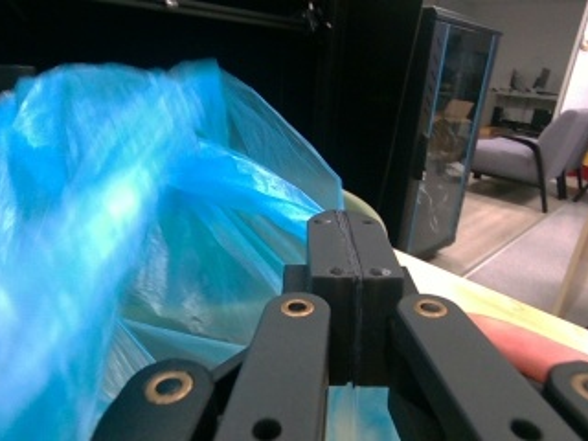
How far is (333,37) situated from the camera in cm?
145.4

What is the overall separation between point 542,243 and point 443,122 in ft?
4.21

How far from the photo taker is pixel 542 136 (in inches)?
115.54

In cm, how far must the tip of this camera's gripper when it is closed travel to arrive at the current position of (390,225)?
157.0

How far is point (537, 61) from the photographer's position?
4.38 meters

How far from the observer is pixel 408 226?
170.5cm

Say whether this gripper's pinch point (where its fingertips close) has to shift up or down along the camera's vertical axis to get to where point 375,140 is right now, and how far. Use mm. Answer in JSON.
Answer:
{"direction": "up", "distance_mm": 311}

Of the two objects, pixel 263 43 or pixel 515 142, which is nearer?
pixel 263 43

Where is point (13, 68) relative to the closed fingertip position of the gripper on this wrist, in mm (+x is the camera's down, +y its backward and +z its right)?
(-99, -136, -183)

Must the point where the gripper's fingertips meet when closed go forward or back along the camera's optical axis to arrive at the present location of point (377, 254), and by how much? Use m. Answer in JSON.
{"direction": "back", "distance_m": 0.021}

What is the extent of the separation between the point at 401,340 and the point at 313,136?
1617 millimetres

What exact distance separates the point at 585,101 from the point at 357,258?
4776 mm

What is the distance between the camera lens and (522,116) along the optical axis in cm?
455.0

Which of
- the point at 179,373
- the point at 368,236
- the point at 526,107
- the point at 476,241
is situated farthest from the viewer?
the point at 526,107

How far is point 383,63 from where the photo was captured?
4.612ft

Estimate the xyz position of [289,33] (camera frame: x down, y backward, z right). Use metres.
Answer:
(-0.669, -1.430, -0.014)

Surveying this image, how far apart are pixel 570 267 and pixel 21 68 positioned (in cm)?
177.0

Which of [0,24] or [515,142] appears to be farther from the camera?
[515,142]

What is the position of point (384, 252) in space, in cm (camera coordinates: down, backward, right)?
(0.7, -9.1, 2.1)

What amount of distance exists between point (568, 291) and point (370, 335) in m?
1.81

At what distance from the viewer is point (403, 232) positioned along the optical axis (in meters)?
1.68

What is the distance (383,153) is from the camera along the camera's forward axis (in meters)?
1.50

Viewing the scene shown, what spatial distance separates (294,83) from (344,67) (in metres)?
0.20

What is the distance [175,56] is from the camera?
4.007ft

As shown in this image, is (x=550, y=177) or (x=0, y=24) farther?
(x=550, y=177)

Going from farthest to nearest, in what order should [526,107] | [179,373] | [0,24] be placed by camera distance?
[526,107] → [0,24] → [179,373]

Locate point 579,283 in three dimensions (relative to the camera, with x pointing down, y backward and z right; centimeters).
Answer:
(25.6, -156.1, 115.5)
